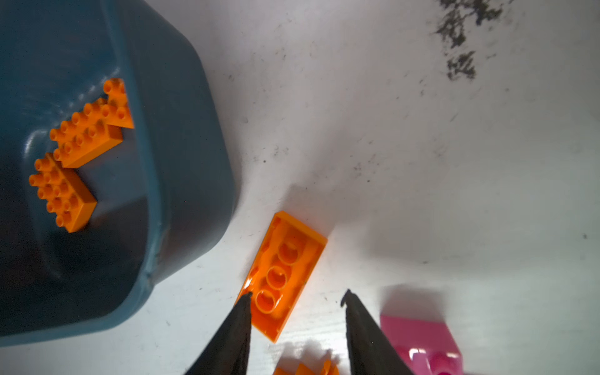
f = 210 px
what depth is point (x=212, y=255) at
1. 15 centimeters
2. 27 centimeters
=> 1
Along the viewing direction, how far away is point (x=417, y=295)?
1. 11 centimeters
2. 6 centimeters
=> 1
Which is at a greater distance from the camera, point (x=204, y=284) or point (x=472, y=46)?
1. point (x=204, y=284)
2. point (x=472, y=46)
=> 1
